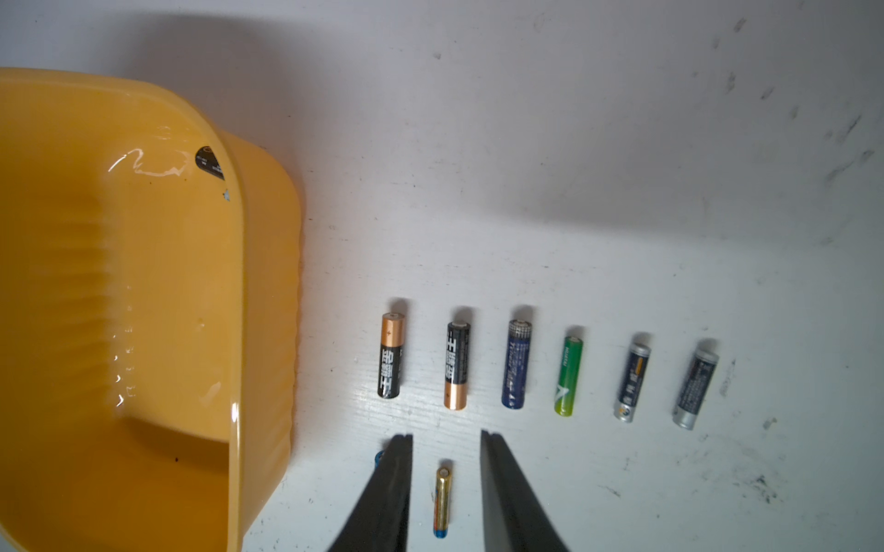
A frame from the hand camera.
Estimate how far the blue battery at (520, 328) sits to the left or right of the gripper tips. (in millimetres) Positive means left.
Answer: -43
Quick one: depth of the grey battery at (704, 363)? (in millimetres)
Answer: 167
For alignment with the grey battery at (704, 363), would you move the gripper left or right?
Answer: right
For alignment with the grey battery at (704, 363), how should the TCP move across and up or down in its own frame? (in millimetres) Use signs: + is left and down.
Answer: (-141, 27)
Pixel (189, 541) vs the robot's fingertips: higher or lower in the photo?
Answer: lower
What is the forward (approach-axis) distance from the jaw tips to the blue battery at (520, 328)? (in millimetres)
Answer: 80
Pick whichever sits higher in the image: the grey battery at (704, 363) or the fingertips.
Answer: the grey battery at (704, 363)
